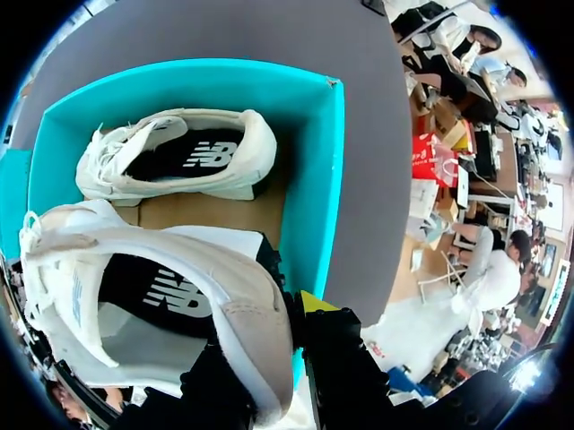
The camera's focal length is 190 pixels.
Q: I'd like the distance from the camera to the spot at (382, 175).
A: Measured from the camera, the spot at (382, 175) is 0.284 meters away.
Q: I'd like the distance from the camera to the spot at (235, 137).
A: Measured from the camera, the spot at (235, 137) is 0.188 meters away.
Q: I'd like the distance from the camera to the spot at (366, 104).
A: Measured from the camera, the spot at (366, 104) is 0.263 meters away.
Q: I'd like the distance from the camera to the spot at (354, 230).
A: Measured from the camera, the spot at (354, 230) is 0.286 meters away.
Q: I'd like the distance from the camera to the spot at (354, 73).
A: Measured from the camera, the spot at (354, 73) is 0.251 meters away.
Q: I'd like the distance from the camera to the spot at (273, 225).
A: Measured from the camera, the spot at (273, 225) is 0.254 meters away.
